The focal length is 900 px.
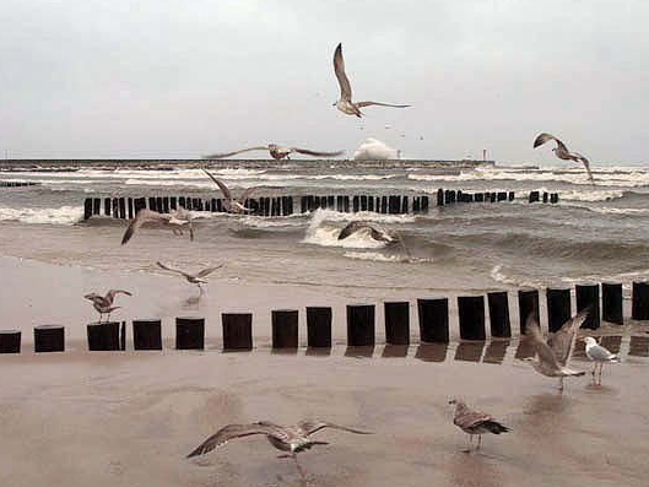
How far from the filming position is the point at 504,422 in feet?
16.8

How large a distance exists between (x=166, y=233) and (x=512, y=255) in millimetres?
8740

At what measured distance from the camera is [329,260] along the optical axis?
51.4 ft

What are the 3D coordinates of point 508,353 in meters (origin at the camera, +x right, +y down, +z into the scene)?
(1.52, 0.91, 7.38)

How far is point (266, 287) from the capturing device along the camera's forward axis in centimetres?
1174

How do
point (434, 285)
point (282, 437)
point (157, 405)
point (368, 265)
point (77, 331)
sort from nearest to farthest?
1. point (282, 437)
2. point (157, 405)
3. point (77, 331)
4. point (434, 285)
5. point (368, 265)

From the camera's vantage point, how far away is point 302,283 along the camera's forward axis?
40.2ft

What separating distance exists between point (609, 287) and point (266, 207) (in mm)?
21144

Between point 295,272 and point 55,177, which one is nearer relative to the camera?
point 295,272

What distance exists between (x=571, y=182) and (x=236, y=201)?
39.3m

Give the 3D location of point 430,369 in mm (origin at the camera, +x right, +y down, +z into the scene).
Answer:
(781, 937, 6626)

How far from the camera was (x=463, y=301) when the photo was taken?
7.91m

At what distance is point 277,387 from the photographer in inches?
231

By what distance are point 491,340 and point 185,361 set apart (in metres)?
2.90

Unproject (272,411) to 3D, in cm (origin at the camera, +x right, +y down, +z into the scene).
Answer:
(-30, 99, 526)

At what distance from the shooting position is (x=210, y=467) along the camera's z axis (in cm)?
423

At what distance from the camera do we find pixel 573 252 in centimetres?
1647

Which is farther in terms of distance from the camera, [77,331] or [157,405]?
[77,331]

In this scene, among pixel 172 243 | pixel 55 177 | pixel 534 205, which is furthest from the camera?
pixel 55 177

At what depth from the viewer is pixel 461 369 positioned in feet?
21.8

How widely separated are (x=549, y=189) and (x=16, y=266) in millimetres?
32317

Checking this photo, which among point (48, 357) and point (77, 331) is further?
point (77, 331)

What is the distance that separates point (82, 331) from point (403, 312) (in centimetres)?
292
